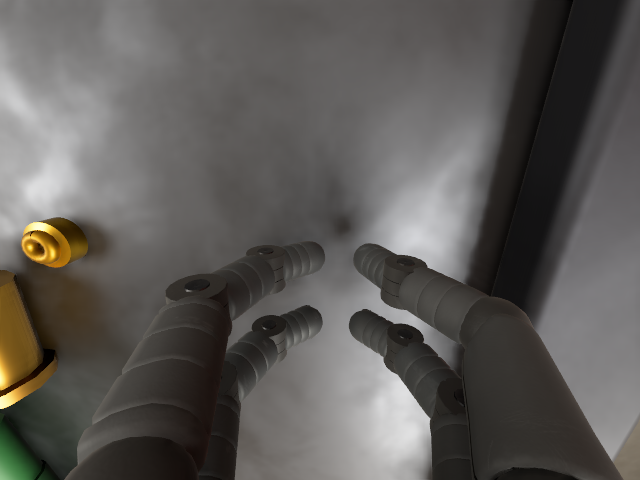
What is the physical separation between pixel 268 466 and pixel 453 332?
0.233 metres

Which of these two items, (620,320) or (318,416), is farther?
(318,416)

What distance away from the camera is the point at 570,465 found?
36mm

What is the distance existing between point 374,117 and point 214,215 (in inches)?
3.95

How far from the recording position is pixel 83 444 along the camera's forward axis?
1.56 inches

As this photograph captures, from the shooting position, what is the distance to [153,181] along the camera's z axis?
146mm

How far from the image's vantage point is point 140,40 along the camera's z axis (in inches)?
4.88

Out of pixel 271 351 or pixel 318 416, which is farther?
pixel 318 416

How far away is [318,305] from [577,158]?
0.139 metres

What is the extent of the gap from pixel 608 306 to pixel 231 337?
0.200 metres

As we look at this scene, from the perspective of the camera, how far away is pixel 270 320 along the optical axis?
0.409ft

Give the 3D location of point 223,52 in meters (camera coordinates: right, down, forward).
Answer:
(-0.045, -0.087, 0.123)

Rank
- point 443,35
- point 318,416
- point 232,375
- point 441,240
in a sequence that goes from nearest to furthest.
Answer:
point 232,375 < point 443,35 < point 441,240 < point 318,416

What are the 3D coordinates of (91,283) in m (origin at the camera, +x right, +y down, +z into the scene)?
(-0.150, 0.028, 0.173)

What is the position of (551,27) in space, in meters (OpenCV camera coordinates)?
(0.098, -0.090, 0.111)

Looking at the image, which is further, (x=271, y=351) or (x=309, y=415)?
(x=309, y=415)

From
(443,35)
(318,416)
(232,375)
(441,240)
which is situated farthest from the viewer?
(318,416)

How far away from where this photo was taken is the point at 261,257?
0.340 feet

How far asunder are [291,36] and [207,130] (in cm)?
6.0

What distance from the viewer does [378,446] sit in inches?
8.07

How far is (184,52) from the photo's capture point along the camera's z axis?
0.124m

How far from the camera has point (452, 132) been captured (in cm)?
12.7

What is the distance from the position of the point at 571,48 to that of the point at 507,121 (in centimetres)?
3.0
